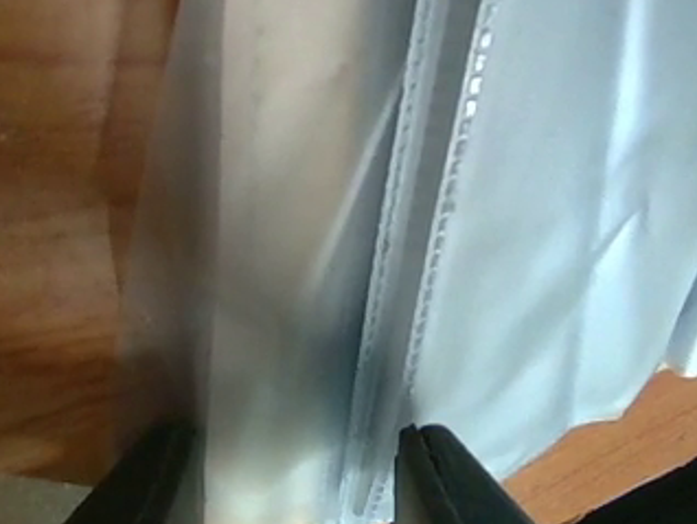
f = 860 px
### Tell me the distance from the camera to the surface at (134,500). A rough figure will do. Say it as you would aloud.
three inches

### From this vantage point, how far off is the surface at (531,117)? A rough figure will do. Say it as you would aloud.
four inches

### Is the surface at (77,27) more than 1 inch from where the picture was taken?
yep

### Quick one: depth of the surface at (97,90)? A rough figure will do. Say it as you would aloud.
three inches

### Give me the depth of the surface at (154,305). A rough figure will do. Say it as you would aloud.
three inches

